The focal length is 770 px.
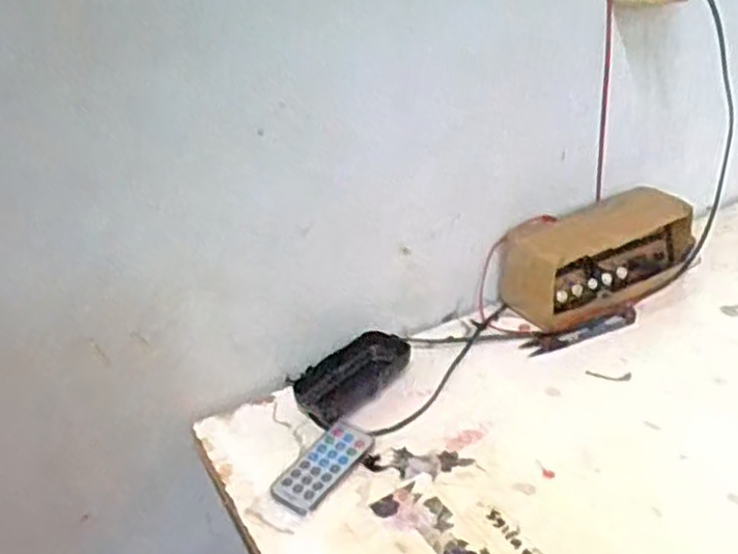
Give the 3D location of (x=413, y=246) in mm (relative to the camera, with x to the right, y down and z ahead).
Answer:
(39, -27, 685)

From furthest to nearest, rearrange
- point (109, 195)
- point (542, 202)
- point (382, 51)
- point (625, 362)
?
point (542, 202) → point (625, 362) → point (382, 51) → point (109, 195)

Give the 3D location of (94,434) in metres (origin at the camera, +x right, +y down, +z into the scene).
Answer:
(-0.216, 0.124, 0.609)

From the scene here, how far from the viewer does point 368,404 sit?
24.97 inches

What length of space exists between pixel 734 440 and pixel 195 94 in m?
0.454

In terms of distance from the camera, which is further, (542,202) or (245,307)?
(542,202)

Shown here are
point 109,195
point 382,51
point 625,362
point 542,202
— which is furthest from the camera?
point 542,202

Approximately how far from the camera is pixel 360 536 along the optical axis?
1.731ft

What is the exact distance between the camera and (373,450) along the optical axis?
23.13 inches

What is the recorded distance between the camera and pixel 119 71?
0.470 metres

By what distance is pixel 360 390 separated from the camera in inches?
25.46

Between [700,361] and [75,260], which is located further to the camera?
[700,361]

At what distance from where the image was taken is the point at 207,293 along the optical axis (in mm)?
601

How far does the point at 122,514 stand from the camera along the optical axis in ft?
2.114

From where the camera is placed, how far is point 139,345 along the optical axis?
0.591 m

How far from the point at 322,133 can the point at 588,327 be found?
0.988 feet

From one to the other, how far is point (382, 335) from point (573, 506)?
22.1 centimetres

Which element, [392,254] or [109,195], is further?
[392,254]

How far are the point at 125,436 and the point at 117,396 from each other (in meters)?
0.040

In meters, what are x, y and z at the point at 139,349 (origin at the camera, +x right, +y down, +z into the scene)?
(-0.176, 0.055, 0.592)

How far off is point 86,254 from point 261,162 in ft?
0.463

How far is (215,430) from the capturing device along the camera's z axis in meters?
0.623

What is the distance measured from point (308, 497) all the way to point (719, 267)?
46.9 cm
